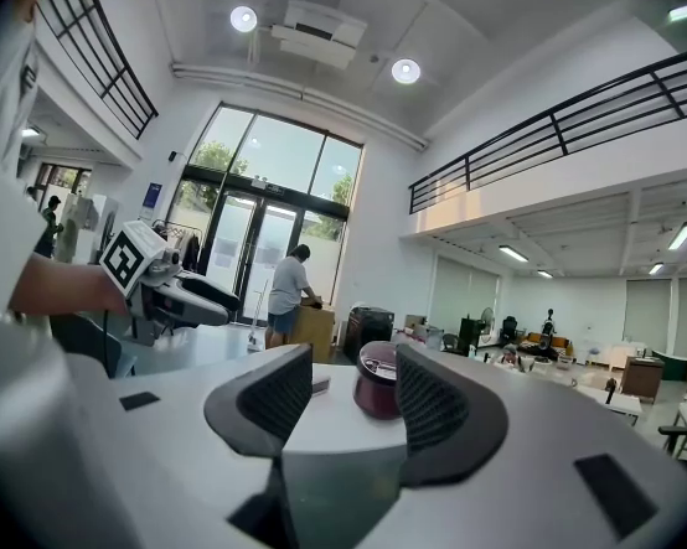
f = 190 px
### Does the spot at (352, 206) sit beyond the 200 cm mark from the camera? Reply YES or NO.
YES

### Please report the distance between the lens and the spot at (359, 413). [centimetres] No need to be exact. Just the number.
63

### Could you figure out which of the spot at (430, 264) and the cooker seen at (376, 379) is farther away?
spot at (430, 264)

